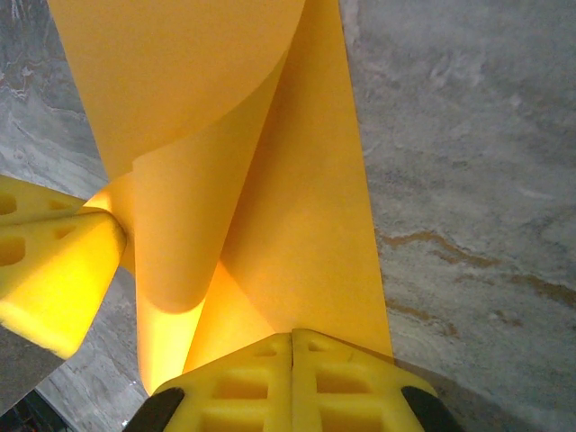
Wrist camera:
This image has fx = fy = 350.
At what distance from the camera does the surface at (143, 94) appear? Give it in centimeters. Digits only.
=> 10.1
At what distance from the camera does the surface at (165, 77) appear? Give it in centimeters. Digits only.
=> 9.3
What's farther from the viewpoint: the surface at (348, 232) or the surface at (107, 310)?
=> surface at (107, 310)
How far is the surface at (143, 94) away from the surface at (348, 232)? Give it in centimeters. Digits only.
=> 7.2
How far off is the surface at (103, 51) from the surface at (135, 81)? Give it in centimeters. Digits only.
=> 1.7
